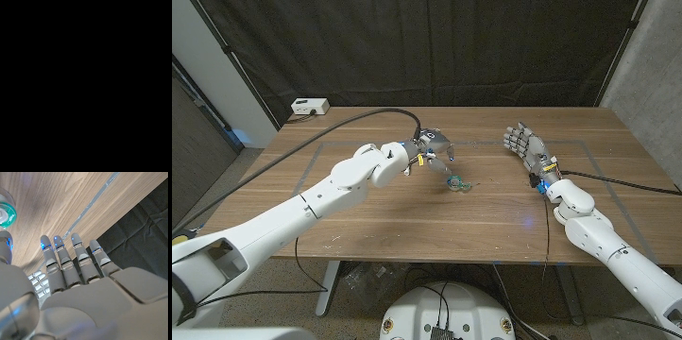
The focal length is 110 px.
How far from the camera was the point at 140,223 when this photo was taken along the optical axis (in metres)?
0.52

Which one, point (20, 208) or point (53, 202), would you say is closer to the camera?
point (20, 208)

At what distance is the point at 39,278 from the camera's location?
346 millimetres

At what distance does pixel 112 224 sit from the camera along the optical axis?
53.1 cm

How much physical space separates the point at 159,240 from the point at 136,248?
83 mm

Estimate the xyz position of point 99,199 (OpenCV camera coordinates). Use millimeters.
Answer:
(35, -134, 305)

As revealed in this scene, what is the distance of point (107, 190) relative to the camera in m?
0.29

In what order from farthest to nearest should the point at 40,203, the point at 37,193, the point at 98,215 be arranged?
the point at 98,215
the point at 40,203
the point at 37,193

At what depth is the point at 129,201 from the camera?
0.43 m

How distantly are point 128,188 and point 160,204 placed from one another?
0.20 m

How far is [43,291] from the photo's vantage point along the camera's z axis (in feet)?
1.11

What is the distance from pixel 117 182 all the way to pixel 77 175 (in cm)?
12.8

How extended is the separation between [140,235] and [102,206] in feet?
0.85

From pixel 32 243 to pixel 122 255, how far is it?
43.5 cm

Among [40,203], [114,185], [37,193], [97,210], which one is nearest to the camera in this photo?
[37,193]

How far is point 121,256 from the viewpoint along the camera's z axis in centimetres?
58.4

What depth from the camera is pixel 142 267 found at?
0.54 m

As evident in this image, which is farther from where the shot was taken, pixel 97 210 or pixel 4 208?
pixel 97 210

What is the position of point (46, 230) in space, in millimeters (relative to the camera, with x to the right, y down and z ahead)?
(-100, -62, 281)

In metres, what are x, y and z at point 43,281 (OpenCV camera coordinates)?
(-0.137, 0.079, 0.352)

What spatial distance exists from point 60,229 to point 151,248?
0.39 meters

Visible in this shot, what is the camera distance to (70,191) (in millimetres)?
221
